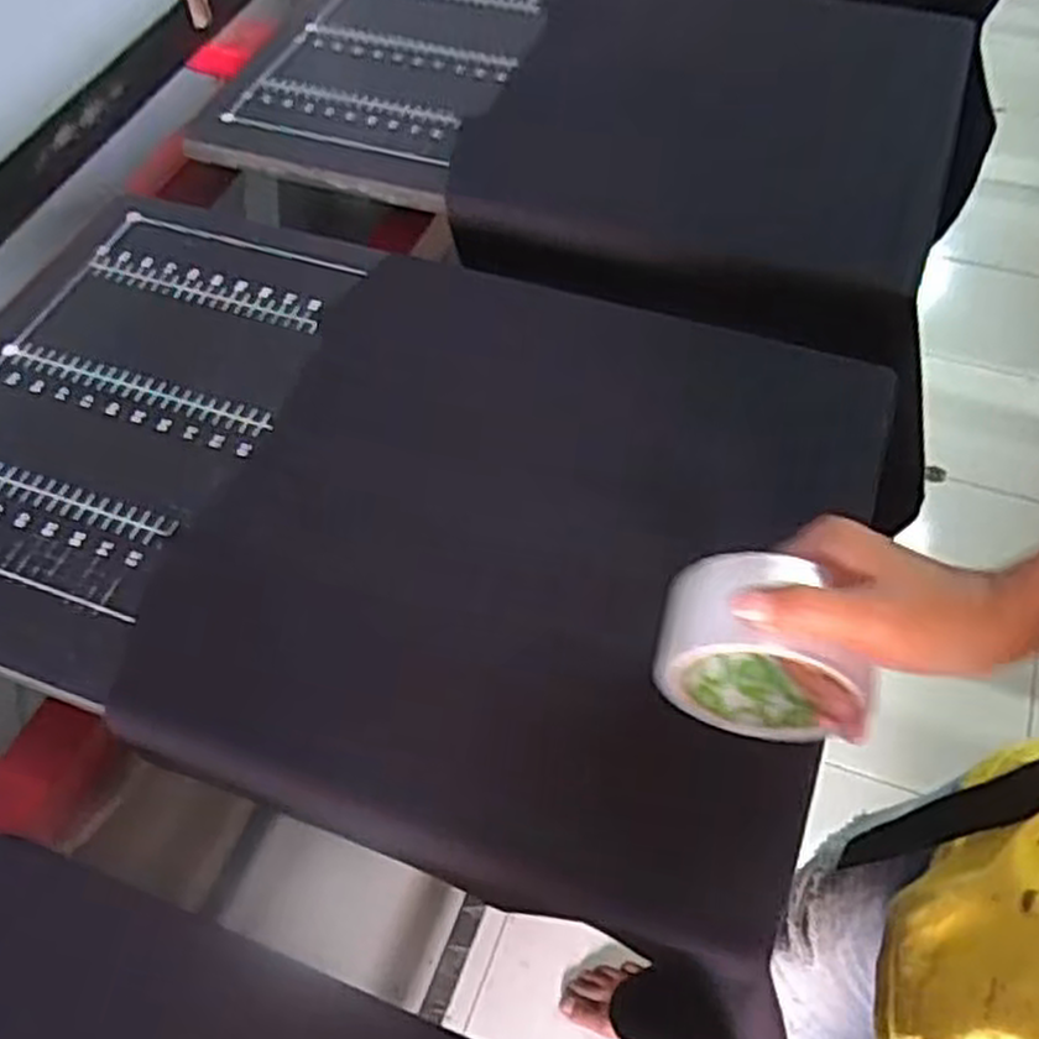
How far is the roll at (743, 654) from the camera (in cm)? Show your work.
Edges: (652, 672), (875, 674)
Actual size: about 10.6 cm
Size in the image = sqrt((875 - 652)^2 + (674 - 672)^2) = 223 px
Focal length: about 950 px
Distance = focal length * actual size / size in the image = 950 * 10.6 / 223 = 45.2 cm
